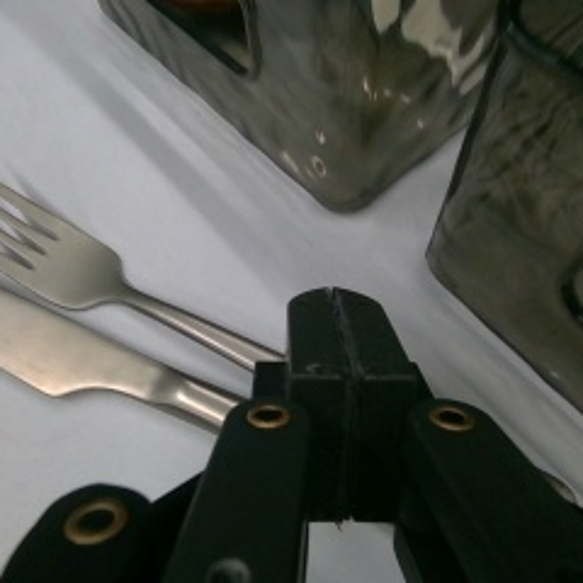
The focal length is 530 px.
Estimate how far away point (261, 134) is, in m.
0.17
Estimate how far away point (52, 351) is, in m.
0.15
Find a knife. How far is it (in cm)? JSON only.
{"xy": [57, 355], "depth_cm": 14.5}
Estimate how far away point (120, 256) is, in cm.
16.1
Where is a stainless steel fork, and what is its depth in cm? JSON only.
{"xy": [57, 261], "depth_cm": 16.0}
